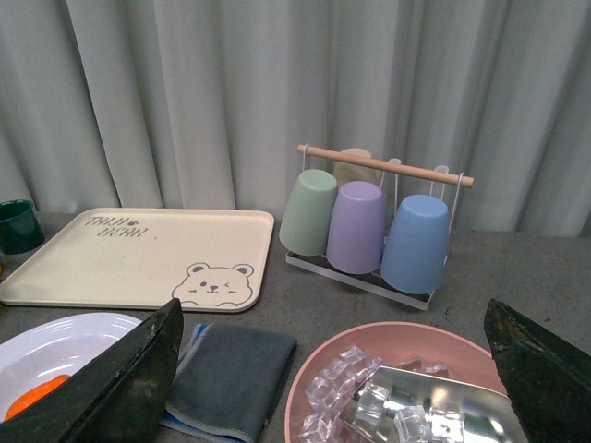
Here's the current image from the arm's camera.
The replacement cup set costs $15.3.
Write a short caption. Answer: A robot gripper reaches over a table set with pastel cups, dishes and a bear-print board.
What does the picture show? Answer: A dark tabletop in front of a grey curtain holds a rack of pastel cups, a cream board with a bear drawing, a folded dark cloth, a white plate with something orange on it, and a pink round dish holding a metallic tray and clear cubes, with dark gripper fingers at the edges.
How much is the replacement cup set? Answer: The replacement cup set costs $15.3.
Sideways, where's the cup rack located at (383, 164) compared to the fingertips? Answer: 11.4 cm right
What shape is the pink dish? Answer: Round
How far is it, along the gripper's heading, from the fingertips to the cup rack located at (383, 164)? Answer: about 41.5 cm
